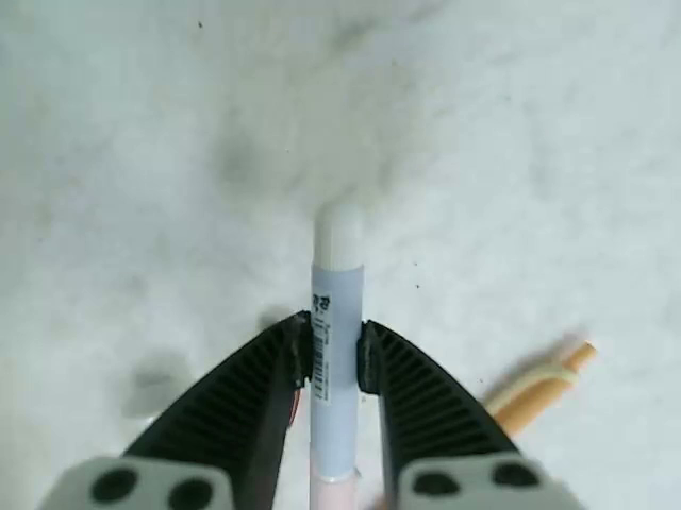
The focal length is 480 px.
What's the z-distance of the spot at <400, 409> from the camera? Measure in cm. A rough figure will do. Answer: 10
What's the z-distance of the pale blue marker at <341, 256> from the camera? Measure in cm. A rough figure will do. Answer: 13
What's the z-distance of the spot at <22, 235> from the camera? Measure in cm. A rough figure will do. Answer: 16
